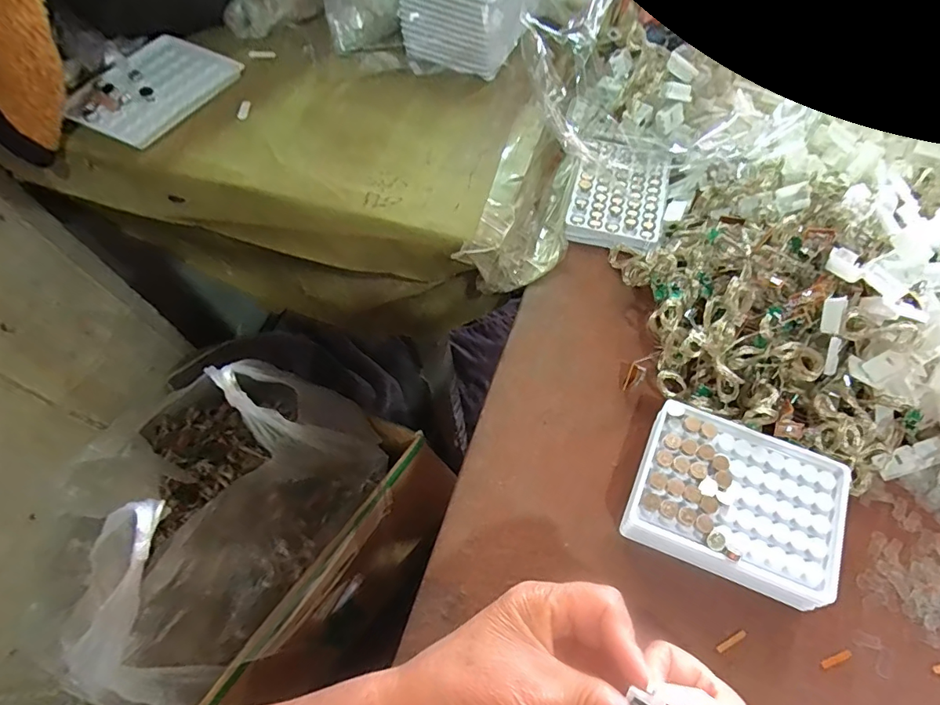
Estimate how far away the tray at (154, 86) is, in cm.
47.0
